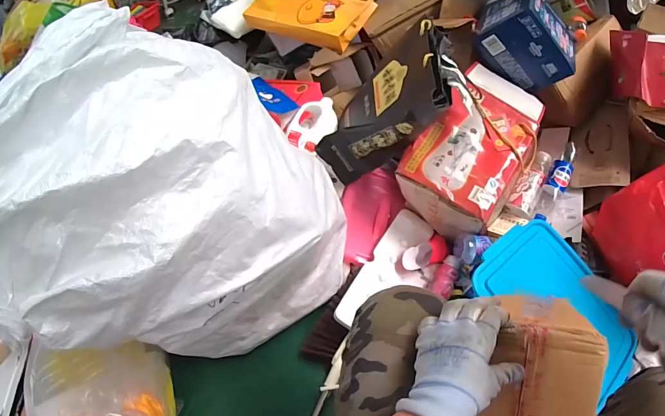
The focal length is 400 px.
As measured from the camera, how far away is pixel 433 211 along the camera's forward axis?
85.0 cm

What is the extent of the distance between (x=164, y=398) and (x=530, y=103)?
1.075 m

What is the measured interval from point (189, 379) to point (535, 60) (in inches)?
45.70

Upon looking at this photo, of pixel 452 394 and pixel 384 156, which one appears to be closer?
pixel 452 394

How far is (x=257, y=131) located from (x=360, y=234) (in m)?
0.460

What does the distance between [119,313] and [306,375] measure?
484mm

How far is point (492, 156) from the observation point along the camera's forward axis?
32.02 inches

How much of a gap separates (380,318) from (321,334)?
473mm

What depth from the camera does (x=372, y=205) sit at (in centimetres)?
101.8

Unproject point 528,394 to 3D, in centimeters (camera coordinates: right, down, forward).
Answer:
(20.1, 19.5, 34.4)

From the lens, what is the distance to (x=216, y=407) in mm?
807

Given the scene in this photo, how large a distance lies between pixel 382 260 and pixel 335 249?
117 millimetres

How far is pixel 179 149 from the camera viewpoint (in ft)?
1.454

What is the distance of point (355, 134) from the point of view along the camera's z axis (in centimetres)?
93.8

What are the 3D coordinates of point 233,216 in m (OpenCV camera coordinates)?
(-0.131, 0.007, 0.509)

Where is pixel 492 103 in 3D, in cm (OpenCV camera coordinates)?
(35.8, -25.8, 85.5)

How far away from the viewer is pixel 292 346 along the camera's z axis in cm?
86.1

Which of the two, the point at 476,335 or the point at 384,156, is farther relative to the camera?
the point at 384,156

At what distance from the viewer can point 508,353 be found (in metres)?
0.342

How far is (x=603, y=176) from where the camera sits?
85.6cm
